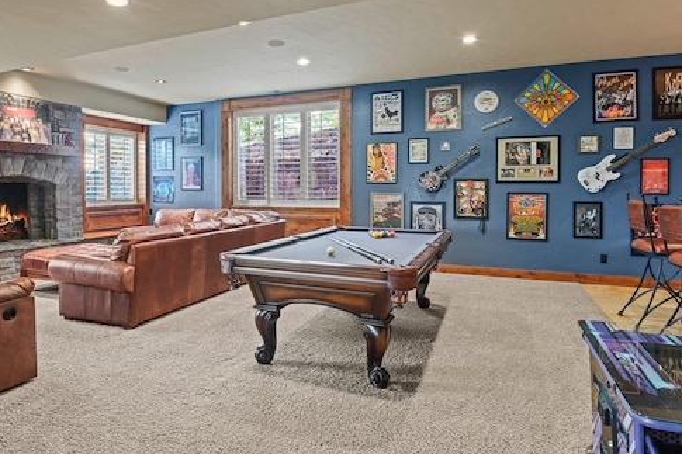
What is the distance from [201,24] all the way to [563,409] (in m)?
3.55

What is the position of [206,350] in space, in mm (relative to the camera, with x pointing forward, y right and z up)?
(3191, -1005, -910)

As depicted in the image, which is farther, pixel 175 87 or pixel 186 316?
pixel 175 87

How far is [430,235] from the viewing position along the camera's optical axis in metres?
4.39

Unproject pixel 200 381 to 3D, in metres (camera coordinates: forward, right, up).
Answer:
(2.69, -0.88, -0.96)

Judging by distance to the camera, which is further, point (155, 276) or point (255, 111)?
point (255, 111)

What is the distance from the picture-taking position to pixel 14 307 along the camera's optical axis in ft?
8.12

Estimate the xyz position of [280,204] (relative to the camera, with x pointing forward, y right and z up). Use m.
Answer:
(7.51, -1.07, 0.40)

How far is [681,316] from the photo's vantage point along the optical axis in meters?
4.26

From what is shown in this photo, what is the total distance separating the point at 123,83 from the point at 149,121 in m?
1.53

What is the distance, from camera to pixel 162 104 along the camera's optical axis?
7.87 m

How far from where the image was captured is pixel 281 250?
11.0 feet

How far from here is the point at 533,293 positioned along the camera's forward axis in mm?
5179

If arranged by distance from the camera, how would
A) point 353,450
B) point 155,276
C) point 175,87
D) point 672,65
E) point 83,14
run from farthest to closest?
1. point 175,87
2. point 672,65
3. point 155,276
4. point 83,14
5. point 353,450

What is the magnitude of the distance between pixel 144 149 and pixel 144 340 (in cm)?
599

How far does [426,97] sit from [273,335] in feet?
15.1

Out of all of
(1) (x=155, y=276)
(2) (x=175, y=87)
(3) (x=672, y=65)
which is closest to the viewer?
(1) (x=155, y=276)

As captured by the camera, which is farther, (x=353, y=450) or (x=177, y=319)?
(x=177, y=319)

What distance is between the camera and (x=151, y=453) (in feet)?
6.40

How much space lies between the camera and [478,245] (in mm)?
6330

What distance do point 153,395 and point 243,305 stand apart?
1939 mm

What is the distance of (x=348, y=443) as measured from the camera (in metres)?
2.11

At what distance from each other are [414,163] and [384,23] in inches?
106
